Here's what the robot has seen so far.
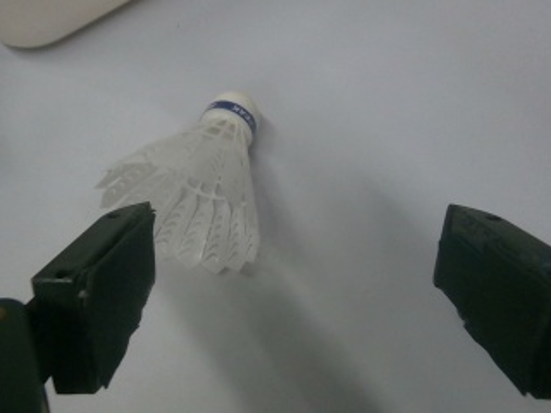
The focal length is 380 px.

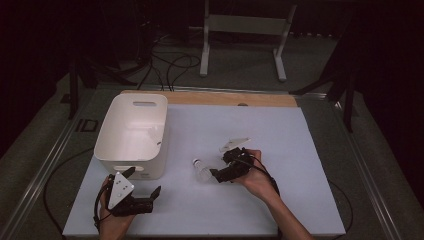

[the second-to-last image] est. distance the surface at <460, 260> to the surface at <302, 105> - 133 mm
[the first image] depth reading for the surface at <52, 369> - 61 mm
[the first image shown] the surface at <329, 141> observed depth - 191 mm
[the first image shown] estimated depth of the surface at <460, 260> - 88 mm
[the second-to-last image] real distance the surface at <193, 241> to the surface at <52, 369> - 109 mm
